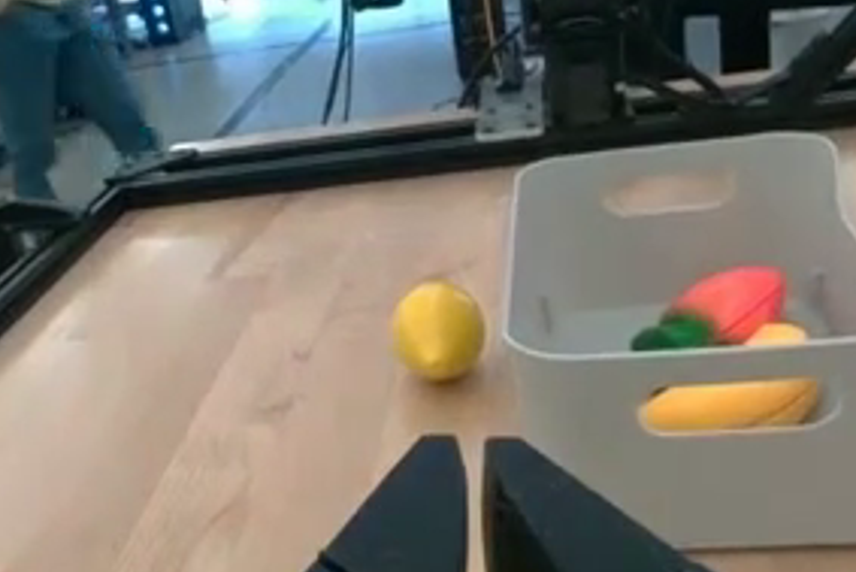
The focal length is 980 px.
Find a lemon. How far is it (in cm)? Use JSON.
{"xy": [437, 313], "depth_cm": 44.0}
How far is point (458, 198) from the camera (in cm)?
67.6
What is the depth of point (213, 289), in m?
0.601
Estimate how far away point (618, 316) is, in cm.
47.8
